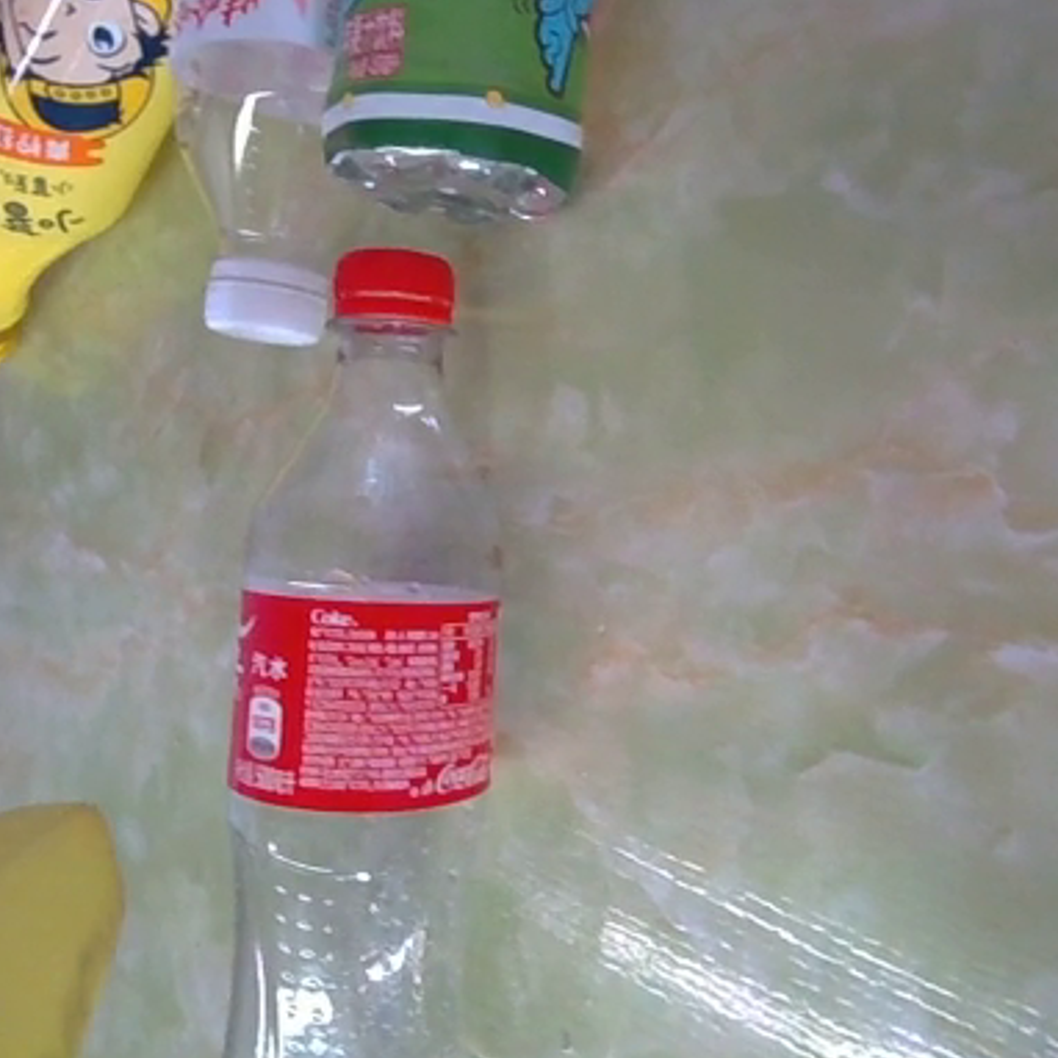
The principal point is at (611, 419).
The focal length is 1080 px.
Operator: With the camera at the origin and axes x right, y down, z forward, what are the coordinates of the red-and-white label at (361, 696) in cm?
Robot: -5.3, 5.9, 23.0
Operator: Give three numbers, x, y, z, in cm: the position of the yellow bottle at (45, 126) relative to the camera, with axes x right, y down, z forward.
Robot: -17.6, -9.2, 33.3
